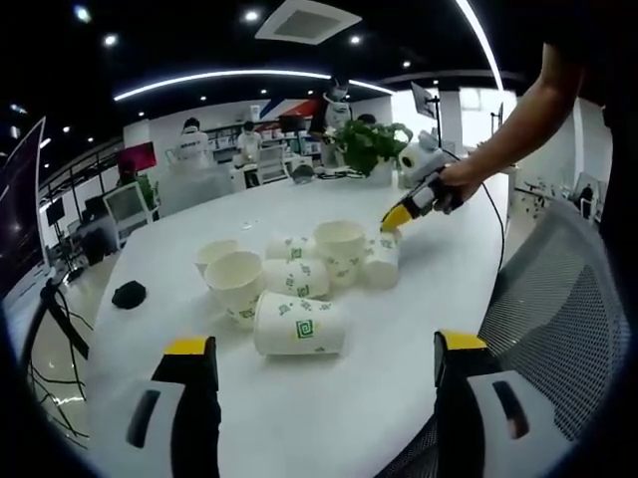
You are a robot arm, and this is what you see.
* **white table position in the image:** column 328, row 418
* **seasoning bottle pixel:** Can't see any seasoning bottle
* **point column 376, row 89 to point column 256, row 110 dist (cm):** 336.3
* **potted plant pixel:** column 368, row 149
